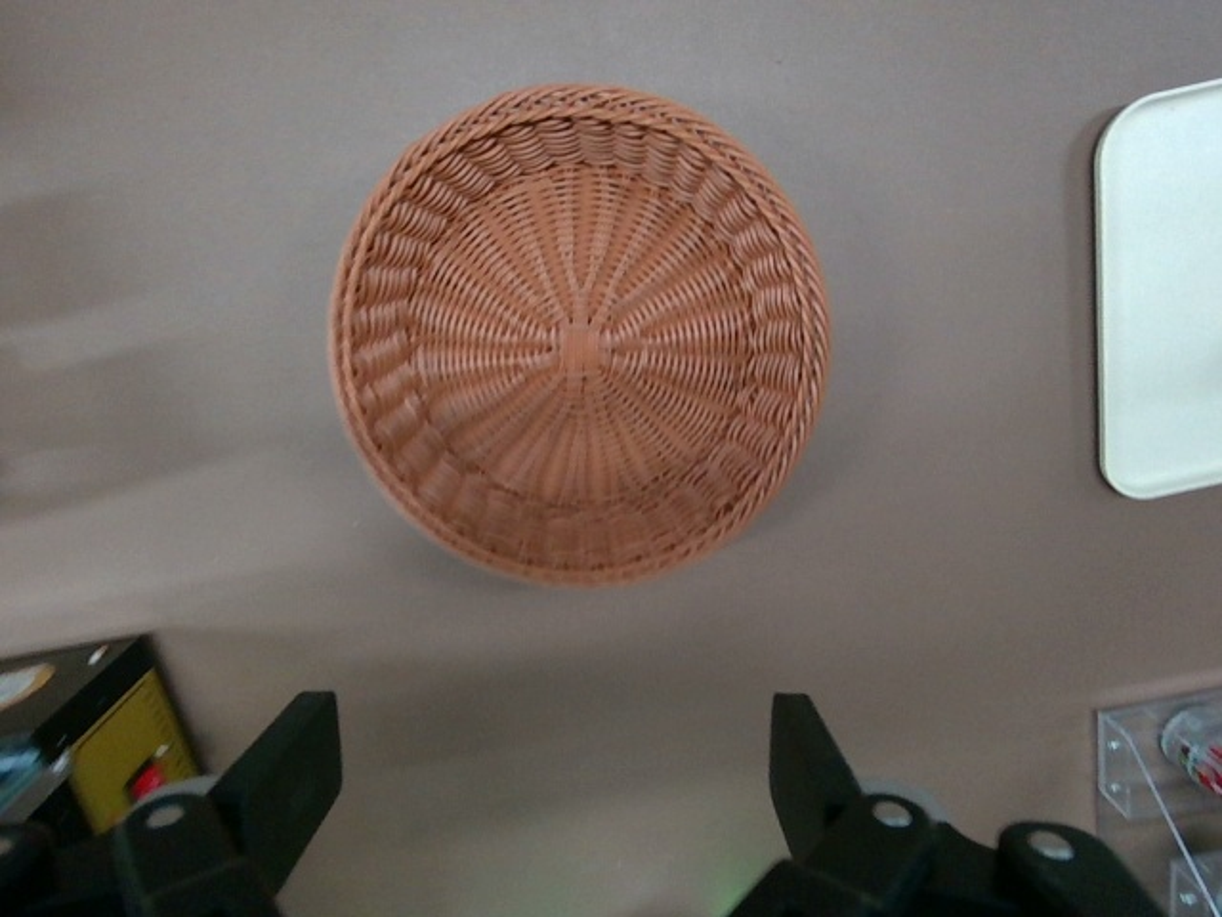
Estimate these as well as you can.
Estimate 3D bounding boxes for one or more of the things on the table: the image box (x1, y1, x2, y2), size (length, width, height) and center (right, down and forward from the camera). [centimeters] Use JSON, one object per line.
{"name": "round wicker basket", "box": [330, 86, 829, 585], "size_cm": [27.9, 27.9, 5.8], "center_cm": [-1.8, -6.8, 45.7]}

